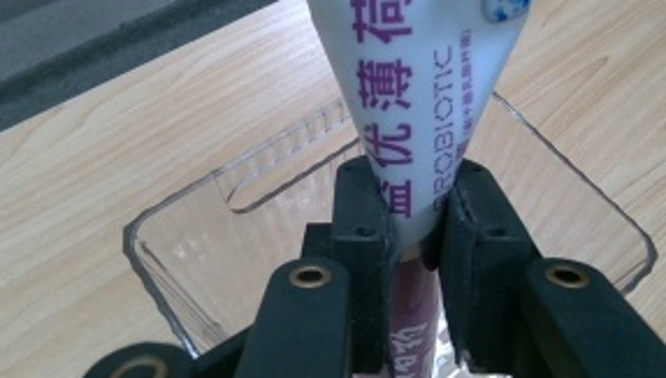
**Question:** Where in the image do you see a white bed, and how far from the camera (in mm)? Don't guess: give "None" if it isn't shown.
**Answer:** None

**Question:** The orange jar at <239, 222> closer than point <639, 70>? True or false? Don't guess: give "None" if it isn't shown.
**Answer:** None

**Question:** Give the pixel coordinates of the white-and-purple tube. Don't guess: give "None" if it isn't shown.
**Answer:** <423, 40>

